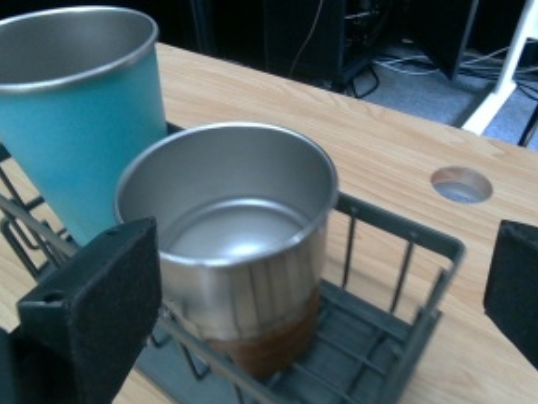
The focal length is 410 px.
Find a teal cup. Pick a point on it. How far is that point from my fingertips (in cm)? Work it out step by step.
Where the fingertips would meet: at (314, 254), depth ≈ 11.2 cm
Teal cup: at (84, 127), depth ≈ 15.6 cm
Forward = object depth - fingertip depth = 15.6 - 11.2 = 4.4 cm
Right of the fingertips ≈ -8.6 cm
Down from the fingertips ≈ -4.6 cm
Straight-line distance = √(forward² + right² + down²) = √(4.4² + (-8.6)² + (-4.6)²) = 10.7 cm
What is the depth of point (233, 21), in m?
1.557
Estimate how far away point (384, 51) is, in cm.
203.5
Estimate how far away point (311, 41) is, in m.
1.513
